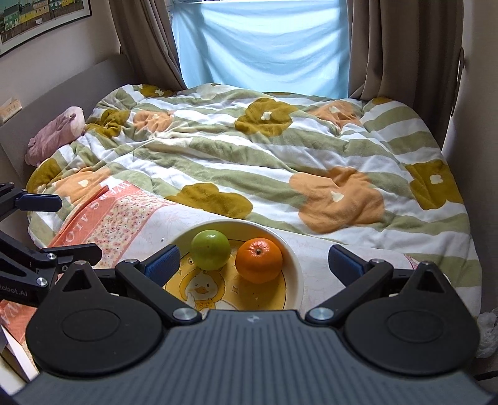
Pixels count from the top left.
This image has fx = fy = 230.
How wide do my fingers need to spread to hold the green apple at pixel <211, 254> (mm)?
54
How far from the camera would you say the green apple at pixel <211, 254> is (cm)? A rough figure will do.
28
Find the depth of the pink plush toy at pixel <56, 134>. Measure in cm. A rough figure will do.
84
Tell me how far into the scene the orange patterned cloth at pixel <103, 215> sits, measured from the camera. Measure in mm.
411
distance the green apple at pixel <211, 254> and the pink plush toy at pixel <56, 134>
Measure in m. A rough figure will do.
1.15
